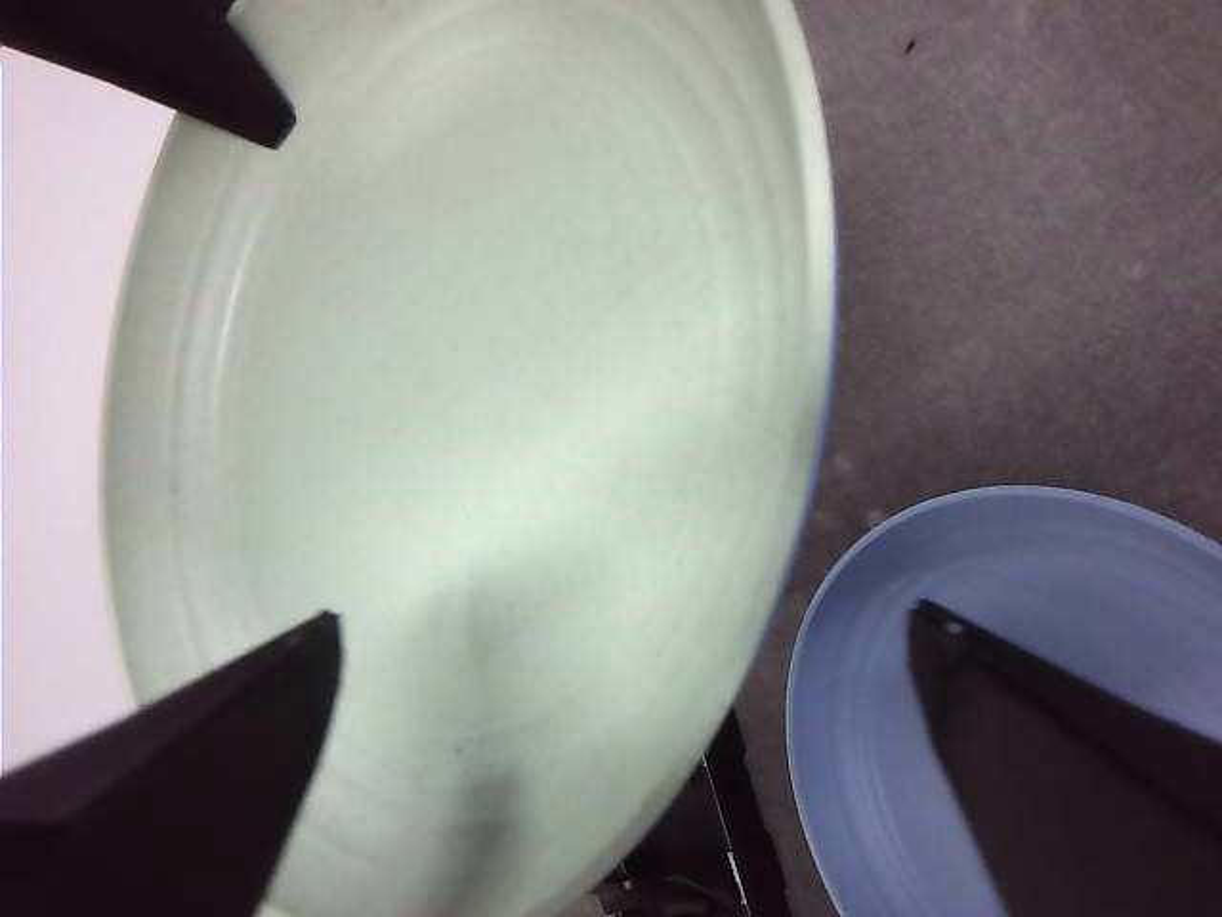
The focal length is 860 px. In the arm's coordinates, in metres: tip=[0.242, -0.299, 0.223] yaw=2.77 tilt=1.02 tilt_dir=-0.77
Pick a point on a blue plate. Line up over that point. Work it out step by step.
Blue plate: pixel (1089, 581)
Where the gripper would land: (636, 633)
Error right in the image ≈ -0.036 m (as if seen from straight overhead; perspective puts the point's pixel right of the landing spot)
Error up in the image ≈ -0.014 m (as if seen from straight overhead; perspective puts the point's pixel above the landing spot)
Image right, in the arm's axes = (cos(yaw), sin(yaw)) = (cos(2.77), sin(2.77)) = (-0.932, 0.363)
Image up, in the arm's axes = (-sin(yaw), cos(yaw)) = (-0.363, -0.932)
Move = error right × image right + error up × image up = -0.036 × (-0.932, 0.363) + (-0.014) × (-0.363, -0.932) = (0.039, 0.000) m
Target = tip + move = (0.242, -0.299) + (0.039, 0.000) = (0.281, -0.299) m
Distance to move = √(0.039² + 0.000²) = 0.039 m
Lined up already (within 0.02 m)? 0.039 ≥ 0.02, so no
